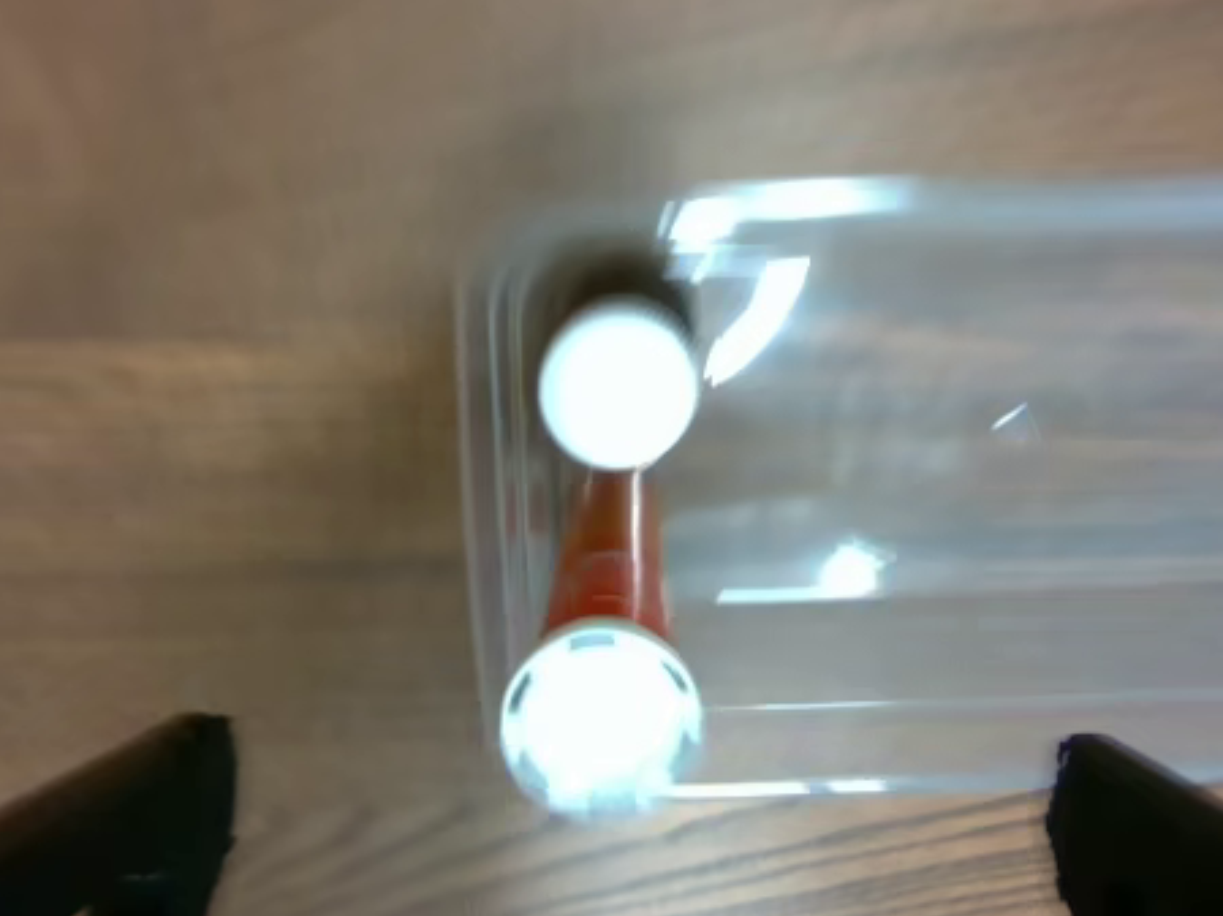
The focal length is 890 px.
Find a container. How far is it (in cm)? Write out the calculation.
Location: (1080, 479)
Opposite edges: (981, 187), (987, 787)
Apparent size = sqrt((987 - 981)^2 + (787 - 187)^2) = 600 px
True size: about 20.4 cm
Depth = focal length * true size / apparent size = 890 * 20.4 / 600 = 30.3 cm
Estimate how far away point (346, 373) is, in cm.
27.4
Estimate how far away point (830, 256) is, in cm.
27.2
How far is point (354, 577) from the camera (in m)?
0.286
